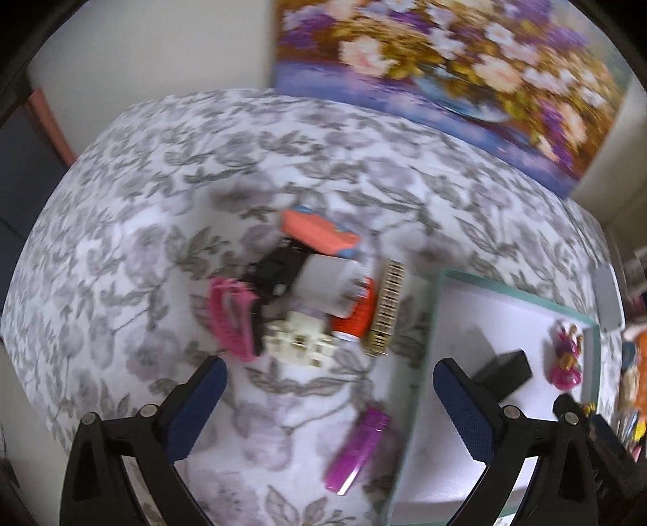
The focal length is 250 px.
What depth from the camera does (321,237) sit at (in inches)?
8.14

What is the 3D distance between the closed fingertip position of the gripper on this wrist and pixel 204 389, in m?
0.068

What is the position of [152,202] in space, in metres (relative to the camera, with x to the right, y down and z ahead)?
(-0.227, -0.107, 0.251)

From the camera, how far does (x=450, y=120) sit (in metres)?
0.300

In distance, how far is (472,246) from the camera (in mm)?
242

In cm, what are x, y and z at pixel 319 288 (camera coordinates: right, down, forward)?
(-0.6, 0.3, 18.4)

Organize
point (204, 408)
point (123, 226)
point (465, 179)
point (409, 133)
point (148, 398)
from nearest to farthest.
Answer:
point (204, 408) → point (148, 398) → point (123, 226) → point (465, 179) → point (409, 133)

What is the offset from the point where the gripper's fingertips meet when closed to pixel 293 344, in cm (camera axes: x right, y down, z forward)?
(-2.2, 0.5, 2.9)

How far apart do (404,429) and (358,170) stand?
0.877 feet

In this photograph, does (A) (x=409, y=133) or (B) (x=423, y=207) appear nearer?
(B) (x=423, y=207)

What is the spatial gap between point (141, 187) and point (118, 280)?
0.146m

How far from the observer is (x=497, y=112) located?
0.250 meters

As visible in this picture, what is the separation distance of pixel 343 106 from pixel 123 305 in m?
0.421

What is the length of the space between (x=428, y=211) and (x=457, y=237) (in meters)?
0.044

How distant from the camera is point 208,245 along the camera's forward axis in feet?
0.757

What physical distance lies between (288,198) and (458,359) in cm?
23.5

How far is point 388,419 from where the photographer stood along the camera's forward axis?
6.76 inches

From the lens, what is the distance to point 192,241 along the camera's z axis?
0.760ft

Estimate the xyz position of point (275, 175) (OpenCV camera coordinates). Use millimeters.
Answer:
(-57, -121, 253)

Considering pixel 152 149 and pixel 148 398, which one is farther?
pixel 152 149

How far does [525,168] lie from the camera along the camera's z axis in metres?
0.300

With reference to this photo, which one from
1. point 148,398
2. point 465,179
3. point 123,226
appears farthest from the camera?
point 465,179

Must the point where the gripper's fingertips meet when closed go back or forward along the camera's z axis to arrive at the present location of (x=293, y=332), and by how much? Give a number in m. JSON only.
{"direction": "forward", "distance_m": 0.031}

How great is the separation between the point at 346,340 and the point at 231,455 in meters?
0.143

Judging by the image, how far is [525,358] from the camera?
15.6cm

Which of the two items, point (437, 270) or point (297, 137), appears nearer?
point (437, 270)

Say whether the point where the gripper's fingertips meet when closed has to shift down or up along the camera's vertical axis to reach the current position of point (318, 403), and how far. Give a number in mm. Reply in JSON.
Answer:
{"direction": "down", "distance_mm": 60}
